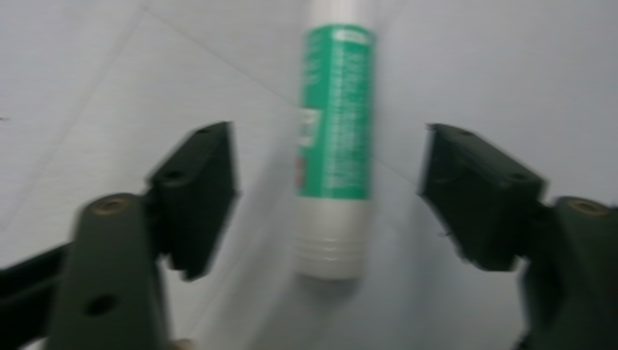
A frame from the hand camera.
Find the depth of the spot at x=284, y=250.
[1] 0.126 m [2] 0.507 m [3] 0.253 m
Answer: 1
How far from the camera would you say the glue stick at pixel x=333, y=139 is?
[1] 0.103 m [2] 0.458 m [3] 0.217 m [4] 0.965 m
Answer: 1
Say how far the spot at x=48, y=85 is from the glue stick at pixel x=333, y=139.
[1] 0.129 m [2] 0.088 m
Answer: 1
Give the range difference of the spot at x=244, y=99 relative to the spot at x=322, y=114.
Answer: 0.026 m
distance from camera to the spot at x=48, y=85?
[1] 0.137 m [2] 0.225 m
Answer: 1
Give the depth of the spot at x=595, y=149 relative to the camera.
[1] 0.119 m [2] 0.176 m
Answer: 1
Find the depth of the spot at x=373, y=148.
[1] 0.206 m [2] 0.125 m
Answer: 2
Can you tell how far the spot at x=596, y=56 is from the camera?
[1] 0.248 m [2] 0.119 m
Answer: 2
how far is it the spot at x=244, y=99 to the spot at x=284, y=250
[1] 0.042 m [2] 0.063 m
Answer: 2
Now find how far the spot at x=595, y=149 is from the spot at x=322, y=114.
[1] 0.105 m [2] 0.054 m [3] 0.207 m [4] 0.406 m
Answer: 1
